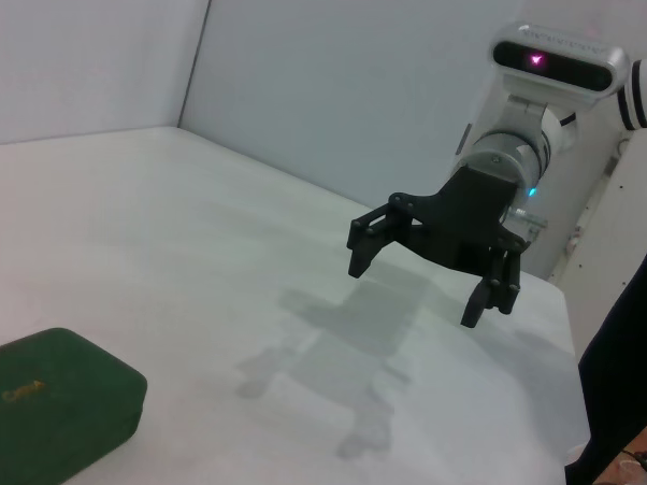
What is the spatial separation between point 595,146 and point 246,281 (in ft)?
4.846

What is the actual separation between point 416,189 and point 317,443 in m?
0.543

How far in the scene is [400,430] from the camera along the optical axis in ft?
1.373

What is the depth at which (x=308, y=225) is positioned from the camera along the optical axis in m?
0.741

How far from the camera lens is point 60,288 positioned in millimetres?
438

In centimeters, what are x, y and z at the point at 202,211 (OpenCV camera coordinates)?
(-12.2, -3.2, 66.2)

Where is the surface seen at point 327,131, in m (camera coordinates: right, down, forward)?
(0.005, -0.149, 0.880)

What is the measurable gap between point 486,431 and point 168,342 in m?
0.225

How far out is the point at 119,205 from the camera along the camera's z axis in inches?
23.55

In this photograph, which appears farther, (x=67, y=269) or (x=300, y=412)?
(x=67, y=269)

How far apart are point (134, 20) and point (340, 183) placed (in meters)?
0.326

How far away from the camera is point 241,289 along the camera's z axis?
53.1 cm

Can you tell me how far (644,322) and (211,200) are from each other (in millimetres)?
804

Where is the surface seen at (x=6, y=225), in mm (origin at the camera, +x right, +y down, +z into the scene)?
(-236, -13, 491)

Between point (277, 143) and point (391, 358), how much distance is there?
0.471m

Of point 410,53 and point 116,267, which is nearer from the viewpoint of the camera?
point 116,267

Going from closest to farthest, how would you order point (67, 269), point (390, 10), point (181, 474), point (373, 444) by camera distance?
1. point (181, 474)
2. point (373, 444)
3. point (67, 269)
4. point (390, 10)

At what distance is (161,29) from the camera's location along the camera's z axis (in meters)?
0.799

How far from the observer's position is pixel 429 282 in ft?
2.304

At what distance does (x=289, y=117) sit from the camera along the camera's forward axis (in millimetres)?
889

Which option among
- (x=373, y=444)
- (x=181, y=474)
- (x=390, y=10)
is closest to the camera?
(x=181, y=474)

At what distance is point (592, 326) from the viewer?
1.800 m

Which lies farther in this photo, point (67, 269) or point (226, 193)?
point (226, 193)
